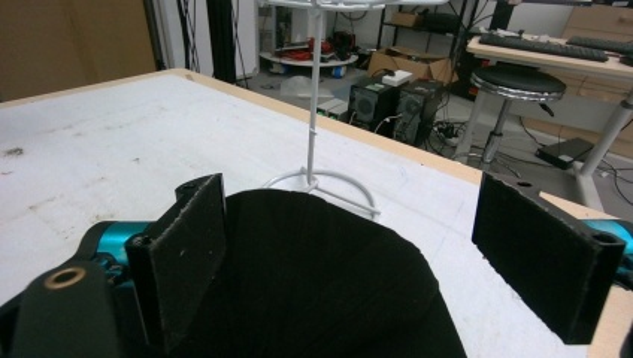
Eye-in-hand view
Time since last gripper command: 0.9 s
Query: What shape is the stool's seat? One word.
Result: Round
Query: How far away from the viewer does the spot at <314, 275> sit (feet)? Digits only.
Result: 0.6
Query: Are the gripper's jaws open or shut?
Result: Open
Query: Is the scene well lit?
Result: Yes, the room is lit brightly enough to see the table and background clearly.
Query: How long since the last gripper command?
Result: 0.9 s
